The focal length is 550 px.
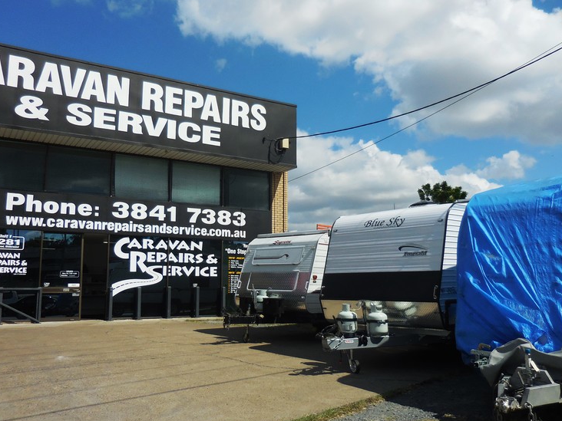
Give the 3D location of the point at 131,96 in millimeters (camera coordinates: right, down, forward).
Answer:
(-4650, -3561, 17105)

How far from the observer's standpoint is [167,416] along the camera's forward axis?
19.9 ft

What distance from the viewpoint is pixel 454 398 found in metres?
6.95

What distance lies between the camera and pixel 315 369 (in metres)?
8.85

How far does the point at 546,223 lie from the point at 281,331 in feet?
30.8

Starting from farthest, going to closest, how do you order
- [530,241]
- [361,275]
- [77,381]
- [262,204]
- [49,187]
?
[262,204] > [49,187] > [361,275] > [77,381] > [530,241]

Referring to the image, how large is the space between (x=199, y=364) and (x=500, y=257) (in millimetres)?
5200

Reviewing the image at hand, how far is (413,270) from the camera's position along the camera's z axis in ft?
28.1

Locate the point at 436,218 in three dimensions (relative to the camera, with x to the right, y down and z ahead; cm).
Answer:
(238, 12, 847)

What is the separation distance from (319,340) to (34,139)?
397 inches

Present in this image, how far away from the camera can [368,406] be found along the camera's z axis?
6.52 metres

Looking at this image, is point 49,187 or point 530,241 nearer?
point 530,241

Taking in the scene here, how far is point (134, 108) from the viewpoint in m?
17.1

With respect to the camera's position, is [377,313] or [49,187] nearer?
[377,313]

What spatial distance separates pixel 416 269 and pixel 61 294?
11483 mm

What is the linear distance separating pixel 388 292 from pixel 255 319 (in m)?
3.83

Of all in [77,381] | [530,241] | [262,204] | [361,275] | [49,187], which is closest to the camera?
[530,241]

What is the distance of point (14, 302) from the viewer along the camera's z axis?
15360mm

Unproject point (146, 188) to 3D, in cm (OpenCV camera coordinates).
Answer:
(-436, -72, 1777)

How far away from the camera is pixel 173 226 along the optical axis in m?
17.9

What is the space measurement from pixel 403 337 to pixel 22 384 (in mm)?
5623

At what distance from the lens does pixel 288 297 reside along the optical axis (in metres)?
11.6

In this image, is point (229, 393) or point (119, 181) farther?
point (119, 181)
